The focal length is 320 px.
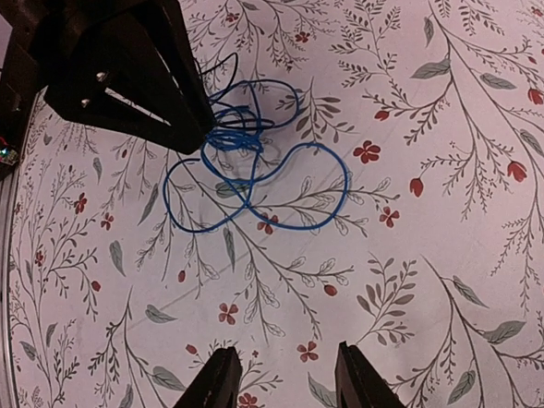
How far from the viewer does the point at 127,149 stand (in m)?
0.259

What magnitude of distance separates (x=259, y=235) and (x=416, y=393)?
135 millimetres

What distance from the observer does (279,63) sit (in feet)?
0.798

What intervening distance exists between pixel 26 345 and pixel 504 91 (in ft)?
1.568

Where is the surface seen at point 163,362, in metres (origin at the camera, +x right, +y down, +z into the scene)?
(-0.074, 0.107, 0.187)

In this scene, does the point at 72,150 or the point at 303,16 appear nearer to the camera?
the point at 303,16

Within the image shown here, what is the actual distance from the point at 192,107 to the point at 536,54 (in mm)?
279

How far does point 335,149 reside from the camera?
0.668 feet

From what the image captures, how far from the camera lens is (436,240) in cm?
16.7

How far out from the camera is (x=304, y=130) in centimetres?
21.5

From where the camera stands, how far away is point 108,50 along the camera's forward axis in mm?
109

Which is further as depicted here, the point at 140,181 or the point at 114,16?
the point at 140,181

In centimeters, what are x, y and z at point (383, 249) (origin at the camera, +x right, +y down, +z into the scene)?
(6.5, 2.7, 17.4)

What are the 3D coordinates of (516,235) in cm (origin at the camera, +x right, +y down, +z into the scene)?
(14.9, 2.0, 15.1)

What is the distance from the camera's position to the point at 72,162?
279mm

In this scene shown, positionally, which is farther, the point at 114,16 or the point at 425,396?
the point at 425,396

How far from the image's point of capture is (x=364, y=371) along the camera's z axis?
0.074 m

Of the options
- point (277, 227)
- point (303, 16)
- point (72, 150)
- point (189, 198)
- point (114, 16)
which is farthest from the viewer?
point (72, 150)

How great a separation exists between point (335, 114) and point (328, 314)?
13.3cm

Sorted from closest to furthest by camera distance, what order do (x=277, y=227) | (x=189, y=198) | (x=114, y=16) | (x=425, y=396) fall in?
1. (x=114, y=16)
2. (x=425, y=396)
3. (x=277, y=227)
4. (x=189, y=198)

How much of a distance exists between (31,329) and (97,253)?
0.399ft

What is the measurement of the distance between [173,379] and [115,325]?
0.062 meters

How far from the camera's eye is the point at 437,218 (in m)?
0.170
